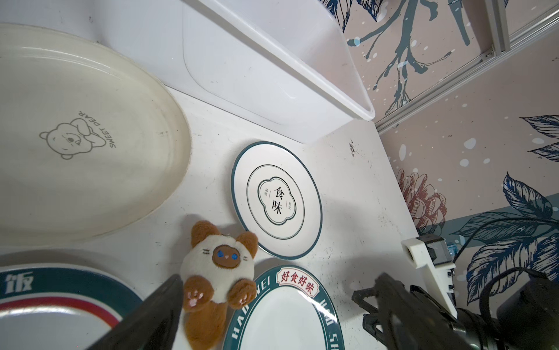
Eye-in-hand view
The vertical direction in the image that takes the gripper toward the green-rimmed white plate at (63, 303) is down.
The gripper lines up with the green-rimmed white plate at (63, 303) by moving to the left.
Horizontal move in the image needed to bring the green-rimmed white plate at (63, 303) to the teal-banded white plate at (276, 198): right.
Looking at the image, the teal-banded white plate at (276, 198) is positioned relative to the green-rimmed white plate at (63, 303) in this vertical direction: up.
